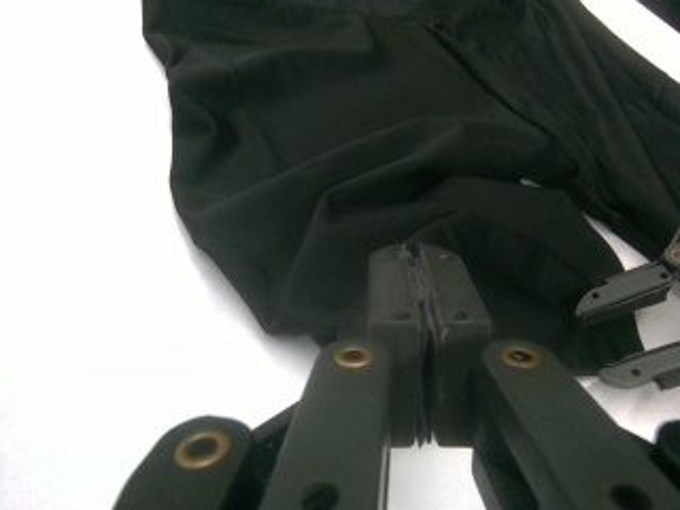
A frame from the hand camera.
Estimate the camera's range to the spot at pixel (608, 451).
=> ~5.1 cm
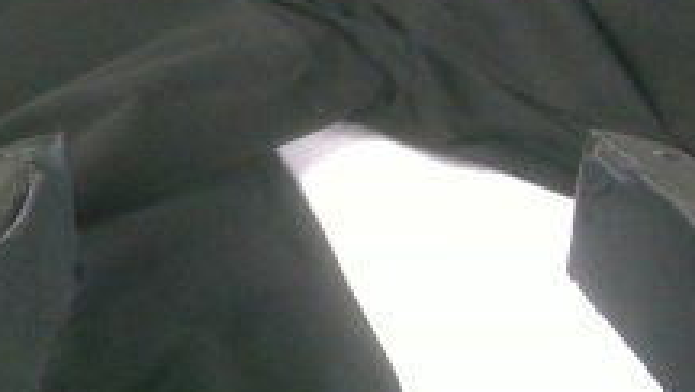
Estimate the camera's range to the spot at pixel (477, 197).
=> ~20.3 cm
